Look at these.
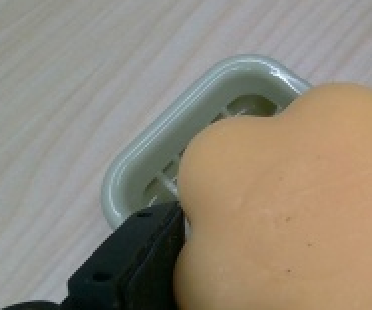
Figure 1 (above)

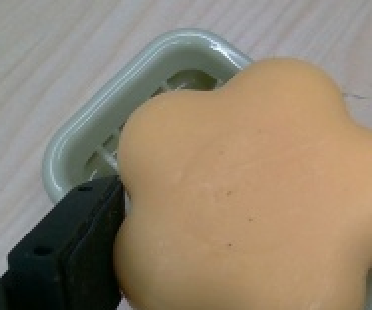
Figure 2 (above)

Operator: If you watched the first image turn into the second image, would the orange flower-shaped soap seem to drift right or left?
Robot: Left.
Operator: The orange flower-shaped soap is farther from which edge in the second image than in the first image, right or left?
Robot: Right.
